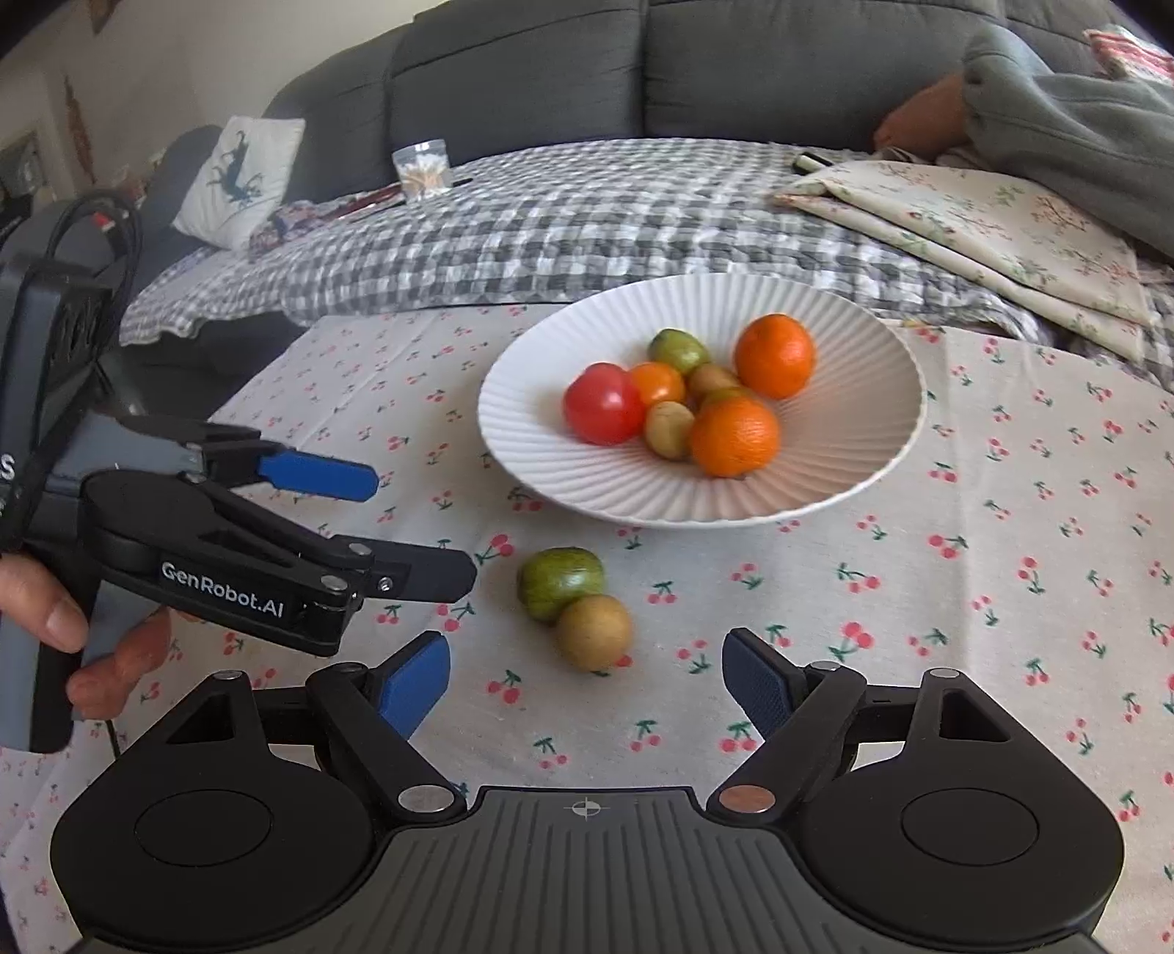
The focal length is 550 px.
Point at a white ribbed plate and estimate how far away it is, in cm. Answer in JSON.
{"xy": [866, 456], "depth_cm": 19.5}
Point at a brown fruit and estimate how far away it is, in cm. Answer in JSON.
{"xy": [593, 633], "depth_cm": 18.4}
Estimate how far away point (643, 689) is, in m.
0.184
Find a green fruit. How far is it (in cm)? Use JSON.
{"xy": [560, 582], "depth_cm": 20.2}
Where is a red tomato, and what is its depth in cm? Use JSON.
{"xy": [602, 404], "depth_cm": 24.2}
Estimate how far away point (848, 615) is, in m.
0.187
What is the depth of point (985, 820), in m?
0.043
